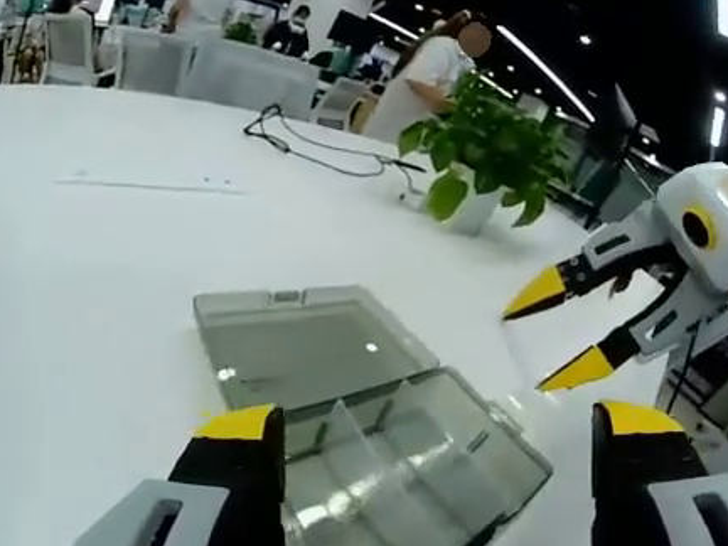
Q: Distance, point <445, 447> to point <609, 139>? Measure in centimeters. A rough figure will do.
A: 211 cm.
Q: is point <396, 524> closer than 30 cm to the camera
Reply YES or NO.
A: YES.
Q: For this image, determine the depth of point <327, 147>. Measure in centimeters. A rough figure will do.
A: 88 cm.
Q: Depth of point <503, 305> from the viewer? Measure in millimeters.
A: 484 mm.
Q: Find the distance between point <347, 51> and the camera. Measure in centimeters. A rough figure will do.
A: 331 cm.
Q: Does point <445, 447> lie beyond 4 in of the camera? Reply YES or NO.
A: YES.
